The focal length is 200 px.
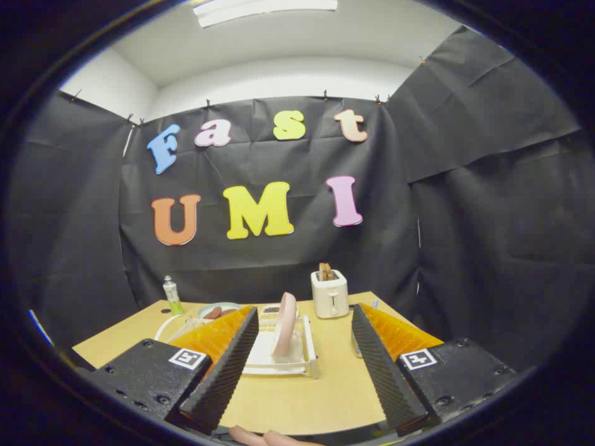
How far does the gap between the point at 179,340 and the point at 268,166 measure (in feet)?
3.547

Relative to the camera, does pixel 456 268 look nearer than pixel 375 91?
Yes

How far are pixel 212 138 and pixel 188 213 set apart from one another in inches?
20.96

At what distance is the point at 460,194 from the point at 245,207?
106.2 cm

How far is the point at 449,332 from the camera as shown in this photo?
25.74 inches

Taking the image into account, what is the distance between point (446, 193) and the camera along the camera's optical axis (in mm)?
762

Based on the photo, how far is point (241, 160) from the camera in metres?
1.055

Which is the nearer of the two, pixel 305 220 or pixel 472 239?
pixel 472 239

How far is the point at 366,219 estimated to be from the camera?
42.71 inches

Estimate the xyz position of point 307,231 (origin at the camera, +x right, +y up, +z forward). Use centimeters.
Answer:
(5.0, -4.9, 105.2)

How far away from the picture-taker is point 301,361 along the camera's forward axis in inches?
16.19

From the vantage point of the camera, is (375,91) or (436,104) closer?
(436,104)

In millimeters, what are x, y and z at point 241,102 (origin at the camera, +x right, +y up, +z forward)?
(-388, 925, 1080)

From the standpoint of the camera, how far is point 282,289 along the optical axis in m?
1.013

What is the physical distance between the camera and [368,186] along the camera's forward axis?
42.68 inches

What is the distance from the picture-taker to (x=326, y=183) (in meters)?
1.079

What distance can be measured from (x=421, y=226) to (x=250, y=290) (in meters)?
1.032
